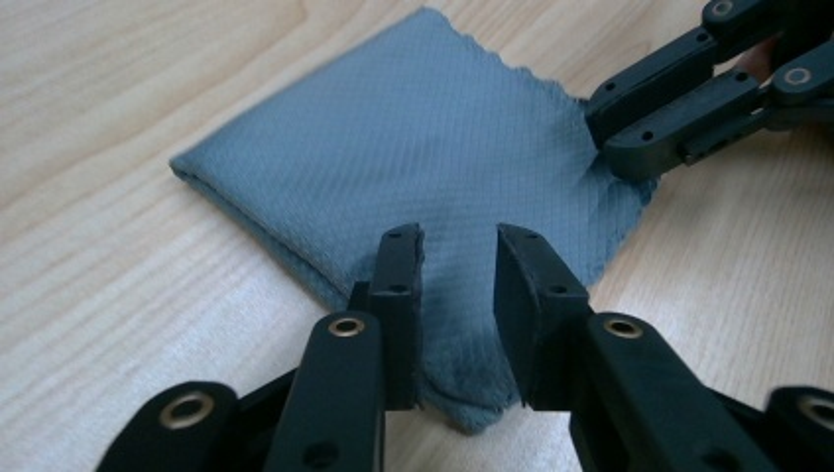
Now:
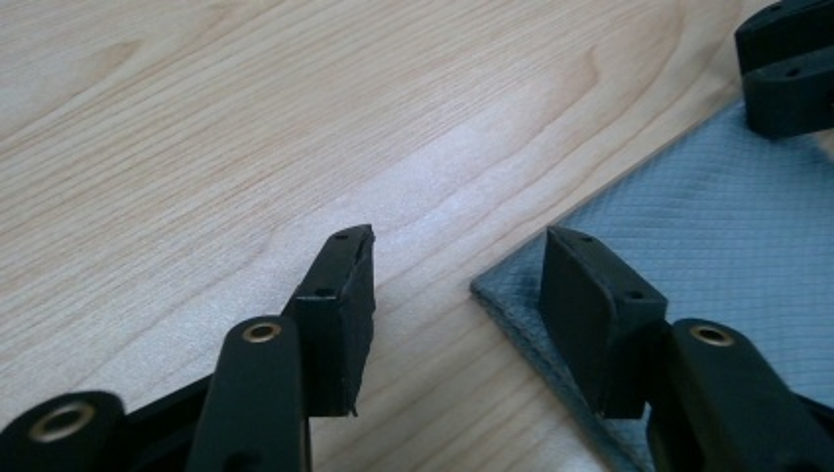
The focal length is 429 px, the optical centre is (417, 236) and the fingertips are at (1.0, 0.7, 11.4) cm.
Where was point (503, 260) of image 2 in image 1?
[206, 139]
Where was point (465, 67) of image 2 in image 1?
[185, 18]
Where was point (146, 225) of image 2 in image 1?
out of view
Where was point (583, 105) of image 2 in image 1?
[291, 38]
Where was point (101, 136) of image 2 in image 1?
out of view
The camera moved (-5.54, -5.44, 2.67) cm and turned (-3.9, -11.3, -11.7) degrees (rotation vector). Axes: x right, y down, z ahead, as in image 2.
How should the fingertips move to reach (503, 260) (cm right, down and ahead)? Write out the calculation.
Same point in image 1: (206, 139)
Lens distortion: small
With the camera's turn undone = (206, 139) rotated by (3.9, 11.3, 11.7) degrees = (324, 85)
Shift in x = 324 − 503 = -179 px
Pixels from centre = 324 − 417 = -93 px
Depth = (focal length × move right − pixels from centre × move ahead) ÷ shift = (429 × (-5.54) − (-93) × 2.67) ÷ (-179) = (-2376.66 − (-248.31)) ÷ (-179) = -2128.35 ÷ (-179) = 11.9 cm
Right of the camera = (x − centre x) × depth ÷ focal length = (503 − 417) × 11.9 ÷ 429 = 2.4 cm
Down from the camera = (y − centre y) × depth ÷ focal length = (260 − 236) × 11.9 ÷ 429 = 0.7 cm
From the fingertips = (right, down, depth) − fingertips = (2.4, 0.7, 11.9) − (1.0, 0.7, 11.4) = (1.4, 0.0, 0.5) cm
Would the fingertips close on that exact spot? maybe
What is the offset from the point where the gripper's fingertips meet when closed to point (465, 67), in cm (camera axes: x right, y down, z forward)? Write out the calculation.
Same point in image 1: (185, 18)
Lens distortion: small
With the camera's turn undone = (185, 18) rotated by (3.9, 11.3, 11.7) degrees = (326, -36)
Shift in x = 326 − 465 = -139 px
Pixels from centre = 326 − 417 = -91 px
Depth = (focal length × move right − pixels from centre × move ahead) ÷ shift = (429 × (-5.54) − (-91) × 2.67) ÷ (-139) = (-2376.66 − (-242.97)) ÷ (-139) = -2133.69 ÷ (-139) = 15.4 cm
Right of the camera = (x − centre x) × depth ÷ focal length = (465 − 417) × 15.4 ÷ 429 = 1.7 cm
Down from the camera = (y − centre y) × depth ÷ focal length = (67 − 236) × 15.4 ÷ 429 = -6.1 cm
From the fingertips = (right, down, depth) − fingertips = (1.7, -6.1, 15.4) − (1.0, 0.7, 11.4) = (0.7, -6.8, 4.0) cm
Would the fingertips close on that exact spot? no
